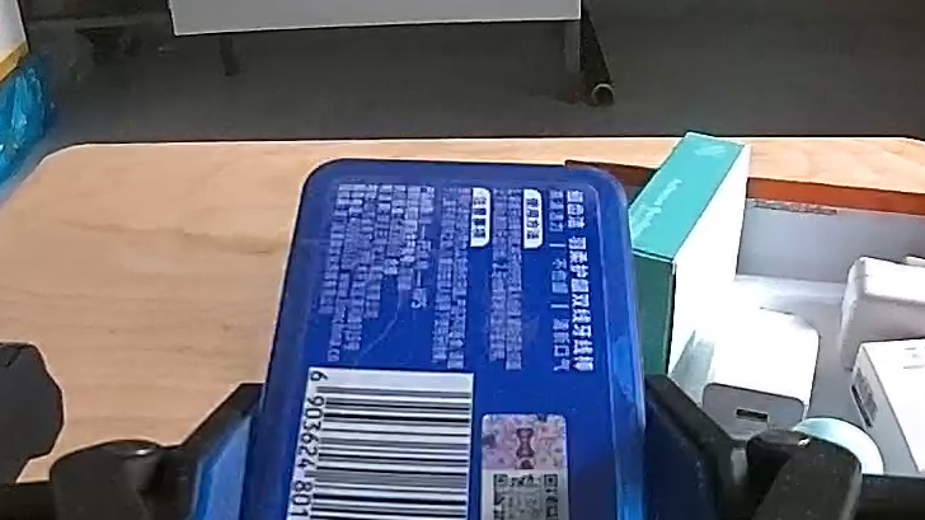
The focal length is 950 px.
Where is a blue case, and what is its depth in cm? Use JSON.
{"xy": [444, 485], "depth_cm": 11.0}
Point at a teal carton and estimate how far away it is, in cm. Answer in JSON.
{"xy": [691, 204], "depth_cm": 35.2}
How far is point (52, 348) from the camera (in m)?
0.41
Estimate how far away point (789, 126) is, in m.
1.35
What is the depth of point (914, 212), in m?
0.39
